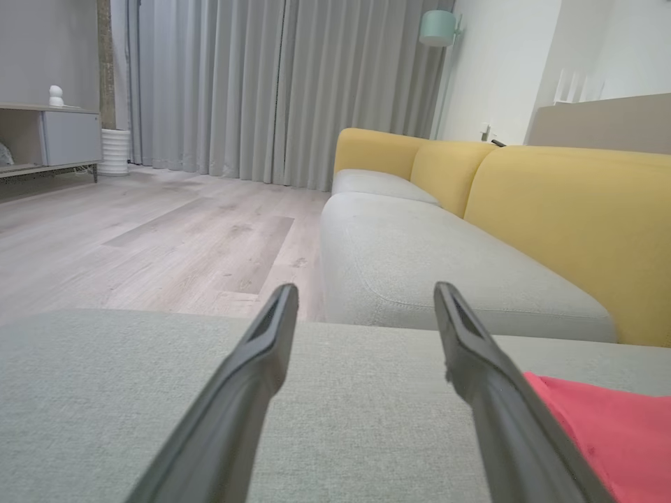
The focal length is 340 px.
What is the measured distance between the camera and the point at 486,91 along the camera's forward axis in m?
2.277

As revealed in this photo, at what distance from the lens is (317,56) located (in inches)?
130.82

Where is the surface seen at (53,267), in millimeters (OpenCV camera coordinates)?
(-1001, 56, 1259)

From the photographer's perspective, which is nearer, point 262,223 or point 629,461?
point 629,461

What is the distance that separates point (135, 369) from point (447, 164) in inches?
75.13

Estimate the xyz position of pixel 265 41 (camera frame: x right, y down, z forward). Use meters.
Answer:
(-0.649, -1.959, 3.282)

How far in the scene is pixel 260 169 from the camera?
3.642m

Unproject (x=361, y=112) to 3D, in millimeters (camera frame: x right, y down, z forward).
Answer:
(261, -1401, 3486)

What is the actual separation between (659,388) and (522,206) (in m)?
0.903

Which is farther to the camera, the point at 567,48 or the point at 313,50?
the point at 313,50

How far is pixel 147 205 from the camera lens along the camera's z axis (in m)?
2.205

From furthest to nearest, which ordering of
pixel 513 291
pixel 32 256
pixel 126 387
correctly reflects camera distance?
pixel 32 256, pixel 513 291, pixel 126 387

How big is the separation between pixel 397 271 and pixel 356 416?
0.426 m

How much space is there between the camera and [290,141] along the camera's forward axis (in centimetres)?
356.1

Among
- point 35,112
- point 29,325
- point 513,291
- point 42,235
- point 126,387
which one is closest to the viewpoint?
point 126,387

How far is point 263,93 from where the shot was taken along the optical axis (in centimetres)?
341.9

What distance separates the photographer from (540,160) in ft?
3.624

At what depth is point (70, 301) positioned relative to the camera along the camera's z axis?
1056 mm

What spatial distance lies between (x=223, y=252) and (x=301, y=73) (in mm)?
2471

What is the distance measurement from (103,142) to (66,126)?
22.10 inches

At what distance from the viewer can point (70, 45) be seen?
254.8 centimetres

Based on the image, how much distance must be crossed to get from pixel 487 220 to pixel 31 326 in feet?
4.602

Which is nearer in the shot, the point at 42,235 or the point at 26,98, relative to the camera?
the point at 42,235
